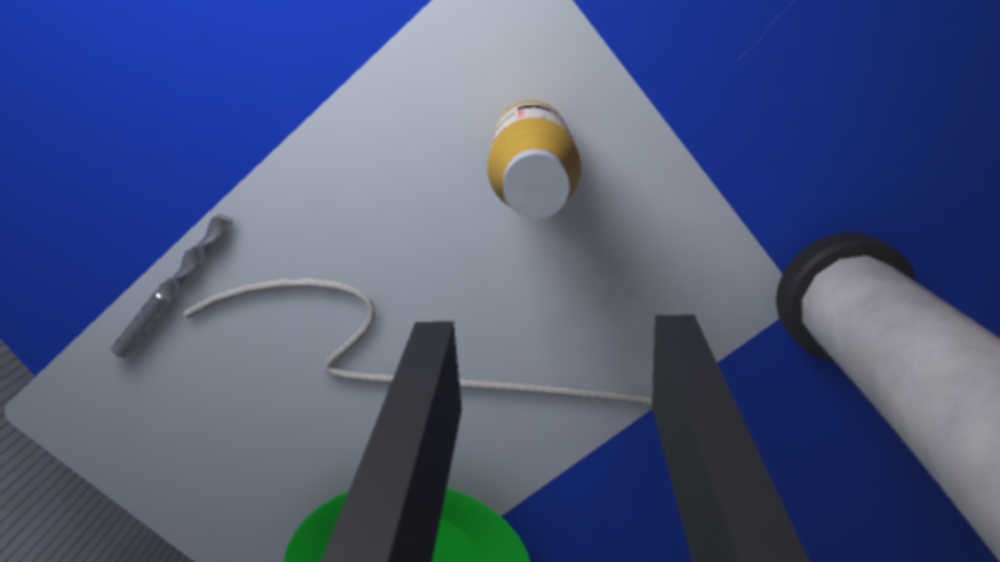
The bottle at 535,167 or the drill bit at 169,289: which one is nearer the fingertips?

bottle

Estimate the vertical offset, in the end effector's frame, from the end-effector axis to the point at 57,2. Use m. Number only. Positive means down.

-0.057

Give me the side offset to the point at 700,257, measured from the fingertips. Use m. Number only. Positive means right.

+0.107

From the jaws, how far left or right is the point at 57,2? Use m. Number only. Count right as positive.

-0.293

